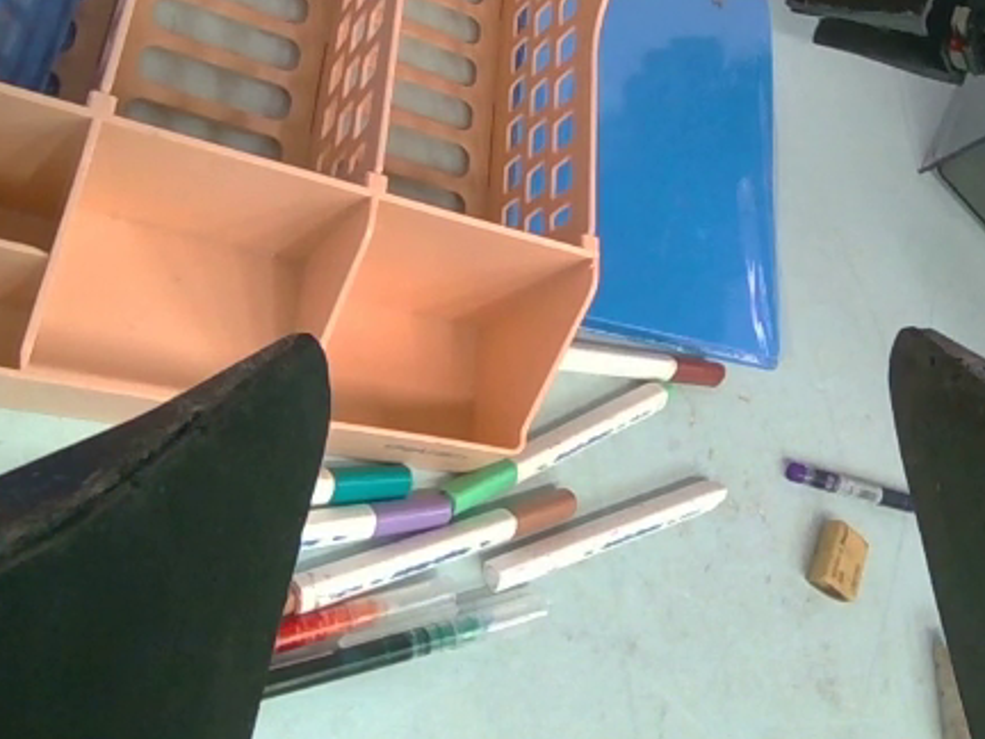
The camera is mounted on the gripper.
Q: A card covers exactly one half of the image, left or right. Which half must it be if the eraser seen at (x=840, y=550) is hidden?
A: right
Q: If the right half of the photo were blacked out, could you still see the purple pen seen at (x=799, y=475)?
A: no
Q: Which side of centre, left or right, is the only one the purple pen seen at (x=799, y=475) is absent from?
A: left
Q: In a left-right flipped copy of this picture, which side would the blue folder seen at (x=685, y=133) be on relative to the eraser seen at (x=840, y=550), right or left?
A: right
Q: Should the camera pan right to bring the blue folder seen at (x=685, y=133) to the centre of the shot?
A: yes
